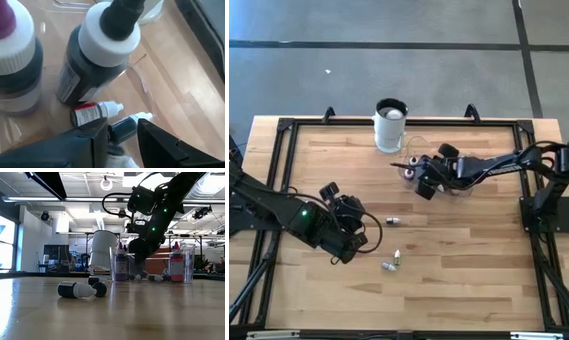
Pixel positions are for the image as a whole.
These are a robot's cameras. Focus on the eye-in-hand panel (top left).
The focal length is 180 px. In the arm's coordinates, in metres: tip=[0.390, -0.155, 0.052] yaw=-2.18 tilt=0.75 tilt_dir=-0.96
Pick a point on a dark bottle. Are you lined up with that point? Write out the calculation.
Dark bottle: at (127, 127)
Where the gripper would land, going straight down: (98, 135)
Error right in the image ≈ 0.022 m
Error up in the image ≈ 0.007 m
Image right, in the arm's axes = (cos(yaw), sin(yaw)) = (cos(-2.18), sin(-2.18)) = (-0.572, -0.820)
Image up, in the arm's axes = (-sin(yaw), cos(yaw)) = (0.820, -0.572)
Move = error right × image right + error up × image up = 0.022 × (-0.572, -0.820) + 0.007 × (0.820, -0.572) = (-0.007, -0.022) m
Target = tip + move = (0.390, -0.155) + (-0.007, -0.022) = (0.383, -0.177) m
Length of the move = √((-0.007)² + (-0.022)²) = 0.023 m
Lined up (within 0.02 m)? 0.023 ≥ 0.02, so no
